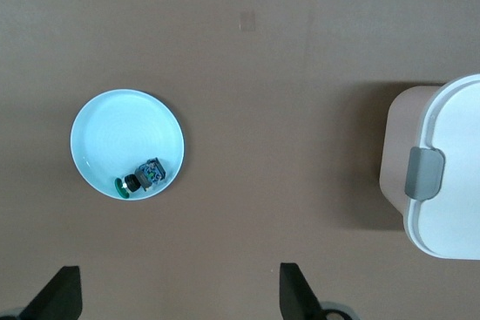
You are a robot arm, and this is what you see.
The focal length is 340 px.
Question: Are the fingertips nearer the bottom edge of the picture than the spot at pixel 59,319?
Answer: no

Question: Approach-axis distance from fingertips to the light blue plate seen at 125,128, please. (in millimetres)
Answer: 394

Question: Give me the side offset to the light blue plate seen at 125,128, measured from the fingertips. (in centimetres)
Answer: left by 12.0

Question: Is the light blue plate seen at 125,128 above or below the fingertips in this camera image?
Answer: above

